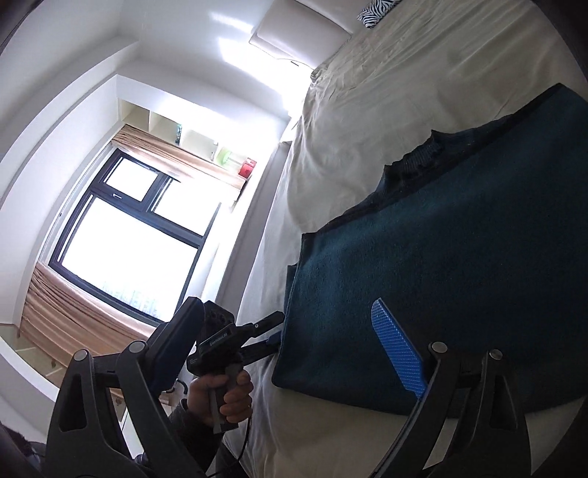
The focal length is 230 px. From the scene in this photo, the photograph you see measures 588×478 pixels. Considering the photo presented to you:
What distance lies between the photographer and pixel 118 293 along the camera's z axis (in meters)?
1.868

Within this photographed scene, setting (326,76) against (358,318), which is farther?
(326,76)

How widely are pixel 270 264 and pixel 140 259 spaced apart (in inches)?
88.24

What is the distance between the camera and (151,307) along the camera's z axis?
2.035m

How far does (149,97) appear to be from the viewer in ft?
5.649

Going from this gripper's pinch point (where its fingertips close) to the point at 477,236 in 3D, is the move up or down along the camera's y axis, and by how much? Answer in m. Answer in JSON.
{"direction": "up", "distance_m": 0.040}

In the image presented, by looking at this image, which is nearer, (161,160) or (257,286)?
(257,286)

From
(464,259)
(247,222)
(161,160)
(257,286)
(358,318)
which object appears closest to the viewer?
(464,259)

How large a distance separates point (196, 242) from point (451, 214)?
2.678 meters

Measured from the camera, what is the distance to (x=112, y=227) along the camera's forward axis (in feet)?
6.700

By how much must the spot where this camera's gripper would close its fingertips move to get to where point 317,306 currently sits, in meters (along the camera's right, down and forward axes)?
(0.039, 0.064, 0.205)

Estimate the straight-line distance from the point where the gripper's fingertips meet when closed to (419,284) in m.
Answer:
0.142

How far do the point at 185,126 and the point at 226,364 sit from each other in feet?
8.295

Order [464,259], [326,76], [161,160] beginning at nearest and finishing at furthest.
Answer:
[464,259]
[326,76]
[161,160]

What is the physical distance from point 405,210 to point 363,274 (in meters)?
0.098

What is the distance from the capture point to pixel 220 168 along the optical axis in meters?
2.627

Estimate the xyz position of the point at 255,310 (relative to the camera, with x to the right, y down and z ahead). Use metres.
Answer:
(-0.087, 0.173, 0.535)

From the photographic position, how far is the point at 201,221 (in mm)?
2650

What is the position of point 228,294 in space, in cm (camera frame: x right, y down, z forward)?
(-43.3, 37.6, 150.4)

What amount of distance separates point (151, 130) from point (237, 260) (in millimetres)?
2174

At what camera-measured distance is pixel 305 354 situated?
29.4 cm

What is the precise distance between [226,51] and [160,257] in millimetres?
2304

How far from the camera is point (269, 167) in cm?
197.8

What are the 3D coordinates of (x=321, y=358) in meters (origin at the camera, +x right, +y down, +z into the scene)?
(0.039, 0.153, 0.266)

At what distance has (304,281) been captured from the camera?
39.3 cm

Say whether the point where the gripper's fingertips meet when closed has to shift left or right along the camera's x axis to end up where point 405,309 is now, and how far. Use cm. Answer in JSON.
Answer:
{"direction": "right", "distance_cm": 11.2}

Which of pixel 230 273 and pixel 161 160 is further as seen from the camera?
pixel 161 160
